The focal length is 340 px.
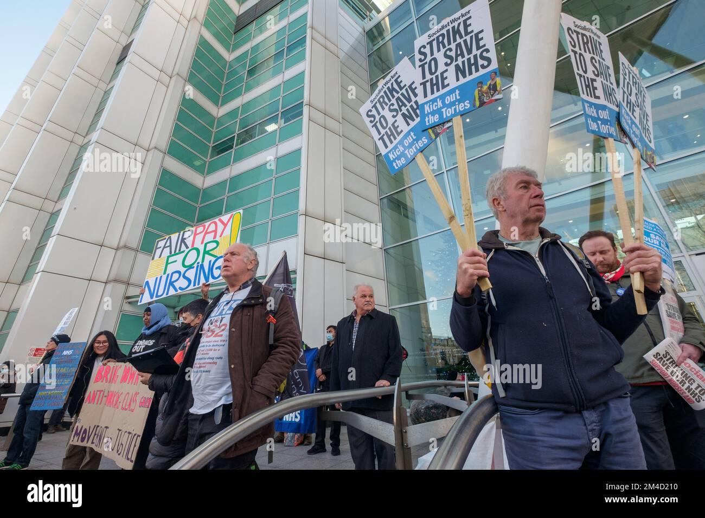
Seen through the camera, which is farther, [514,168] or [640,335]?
[640,335]

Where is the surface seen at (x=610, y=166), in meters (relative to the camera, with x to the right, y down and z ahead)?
(1.74, -0.63, 2.26)

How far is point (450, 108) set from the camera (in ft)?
7.97

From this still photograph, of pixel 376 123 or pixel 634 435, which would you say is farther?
pixel 376 123

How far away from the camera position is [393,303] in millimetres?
11109

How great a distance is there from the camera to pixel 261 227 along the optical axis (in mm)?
11414

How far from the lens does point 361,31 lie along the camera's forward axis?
15.1 m

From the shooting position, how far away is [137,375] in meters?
3.23

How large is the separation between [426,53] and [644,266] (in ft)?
7.30

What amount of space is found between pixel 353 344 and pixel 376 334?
28cm

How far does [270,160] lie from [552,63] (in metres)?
9.75

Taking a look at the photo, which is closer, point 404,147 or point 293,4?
point 404,147

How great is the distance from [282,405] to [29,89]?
23.2 metres

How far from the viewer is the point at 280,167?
11836 millimetres

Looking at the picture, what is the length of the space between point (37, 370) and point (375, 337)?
17.8ft

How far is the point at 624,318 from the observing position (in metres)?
1.61

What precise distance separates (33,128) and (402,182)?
15.7 meters

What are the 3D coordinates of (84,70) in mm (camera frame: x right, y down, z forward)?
(-11629, -8189, 14562)

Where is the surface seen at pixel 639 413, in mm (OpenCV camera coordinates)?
(1887, 1020, 2207)

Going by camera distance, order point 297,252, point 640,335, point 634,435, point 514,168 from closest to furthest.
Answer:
point 634,435 < point 514,168 < point 640,335 < point 297,252

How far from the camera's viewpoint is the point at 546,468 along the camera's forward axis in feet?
4.27

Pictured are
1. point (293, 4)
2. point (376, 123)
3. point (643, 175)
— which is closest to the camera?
point (376, 123)
